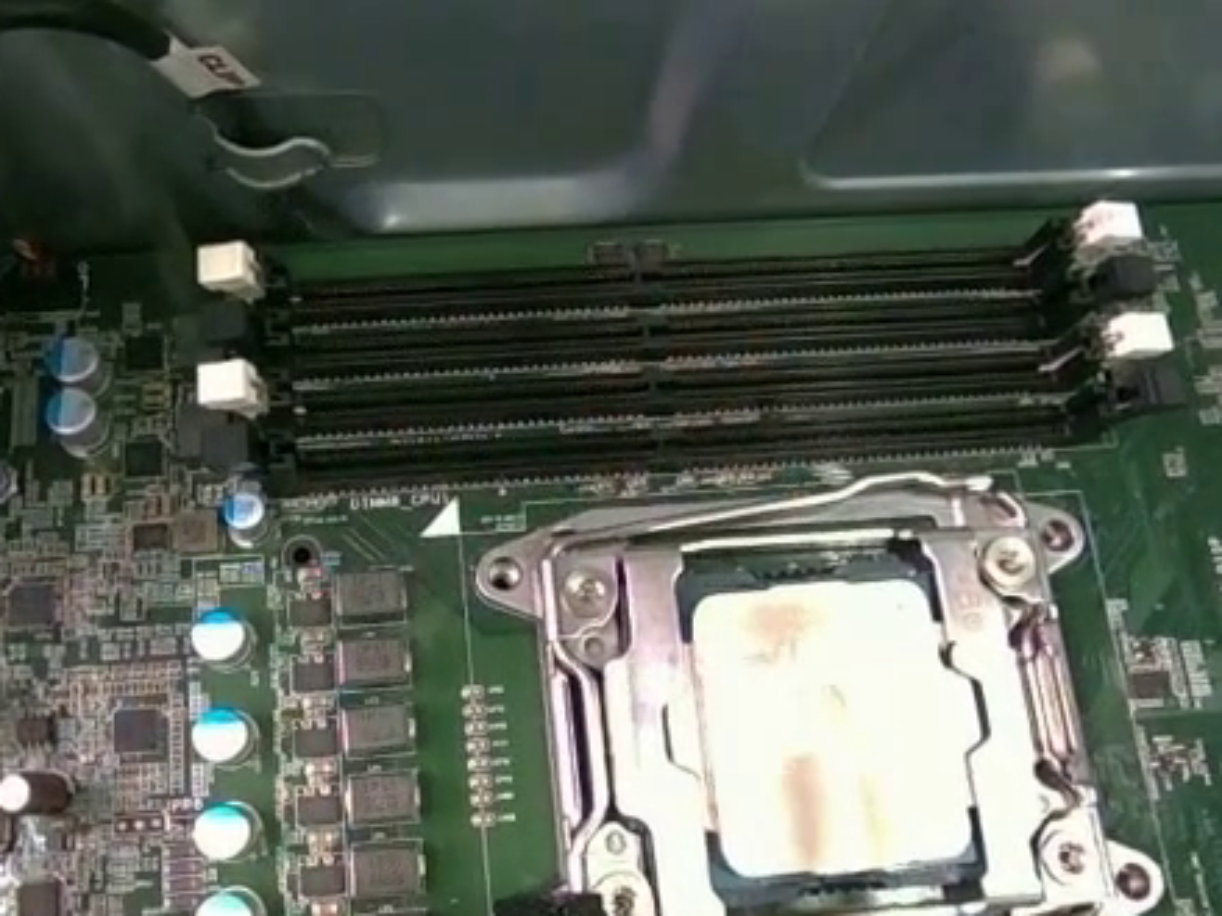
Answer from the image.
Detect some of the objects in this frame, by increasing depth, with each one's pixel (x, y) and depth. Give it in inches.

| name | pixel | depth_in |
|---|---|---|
| blue-topped capacitor | [221, 831] | 6.2 |
| blue-topped capacitor | [221, 736] | 6.3 |
| blue-topped capacitor | [221, 638] | 6.5 |
| blue-topped capacitor | [246, 508] | 6.7 |
| blue-topped capacitor | [73, 416] | 6.8 |
| blue-topped capacitor | [70, 360] | 6.9 |
| black RAM slot | [310, 466] | 7.0 |
| black RAM slot | [405, 410] | 7.2 |
| black RAM slot | [402, 296] | 7.4 |
| black RAM slot | [705, 335] | 7.4 |
| black RAM slot | [1022, 360] | 7.5 |

